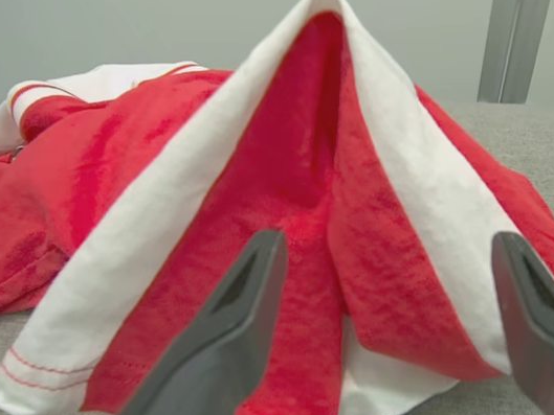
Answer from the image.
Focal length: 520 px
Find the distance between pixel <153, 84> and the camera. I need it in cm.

~28.8 centimeters

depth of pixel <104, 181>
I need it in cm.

~23.6 centimeters

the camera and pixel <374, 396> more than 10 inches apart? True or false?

False

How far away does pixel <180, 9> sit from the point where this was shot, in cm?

~74.5 centimeters

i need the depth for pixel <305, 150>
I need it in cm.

~15.7 centimeters

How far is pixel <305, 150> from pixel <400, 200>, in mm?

~36 millimeters

